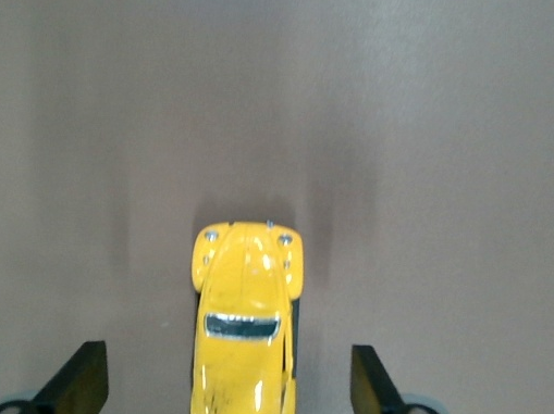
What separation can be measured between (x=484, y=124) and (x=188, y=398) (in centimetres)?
18.6

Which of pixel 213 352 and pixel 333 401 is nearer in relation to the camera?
pixel 213 352

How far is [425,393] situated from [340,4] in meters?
0.181

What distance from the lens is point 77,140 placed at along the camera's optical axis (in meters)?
0.191

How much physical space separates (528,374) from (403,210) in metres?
0.095

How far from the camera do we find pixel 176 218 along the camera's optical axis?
0.193 metres

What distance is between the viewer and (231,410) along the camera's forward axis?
0.164 metres

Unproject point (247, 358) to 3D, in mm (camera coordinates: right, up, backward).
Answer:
(-11, -58, -163)

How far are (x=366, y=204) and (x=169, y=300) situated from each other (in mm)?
102

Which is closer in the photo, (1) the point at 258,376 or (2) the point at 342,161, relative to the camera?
(1) the point at 258,376

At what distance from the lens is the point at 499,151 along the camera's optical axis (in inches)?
7.37

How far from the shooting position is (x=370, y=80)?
7.30 inches

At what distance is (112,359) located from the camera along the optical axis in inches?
7.88

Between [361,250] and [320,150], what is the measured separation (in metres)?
0.049

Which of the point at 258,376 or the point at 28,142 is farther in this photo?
the point at 28,142

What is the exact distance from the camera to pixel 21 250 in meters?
0.196

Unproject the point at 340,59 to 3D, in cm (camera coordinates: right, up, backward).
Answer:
(2.8, 6.5, -18.5)

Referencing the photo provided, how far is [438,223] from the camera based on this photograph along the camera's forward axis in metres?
0.191

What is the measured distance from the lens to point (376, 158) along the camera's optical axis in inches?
7.43

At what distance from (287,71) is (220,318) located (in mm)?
110

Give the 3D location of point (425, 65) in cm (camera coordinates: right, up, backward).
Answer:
(6.4, 6.2, -18.4)
